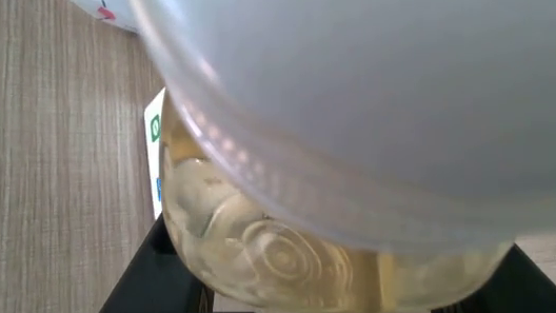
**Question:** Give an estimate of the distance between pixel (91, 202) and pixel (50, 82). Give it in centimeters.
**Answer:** 9.5 centimetres.

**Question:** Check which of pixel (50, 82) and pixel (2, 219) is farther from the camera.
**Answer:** Pixel (50, 82).

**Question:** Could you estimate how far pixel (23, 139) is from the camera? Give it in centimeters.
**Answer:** 23.2 centimetres.

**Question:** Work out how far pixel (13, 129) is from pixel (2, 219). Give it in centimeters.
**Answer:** 6.1 centimetres.

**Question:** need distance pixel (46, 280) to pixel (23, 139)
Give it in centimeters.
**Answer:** 9.6 centimetres.

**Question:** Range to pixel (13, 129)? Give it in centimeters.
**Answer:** 23.0 centimetres.

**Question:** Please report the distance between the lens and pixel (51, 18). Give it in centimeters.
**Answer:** 27.0 centimetres.

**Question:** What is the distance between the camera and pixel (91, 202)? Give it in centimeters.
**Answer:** 24.1 centimetres.

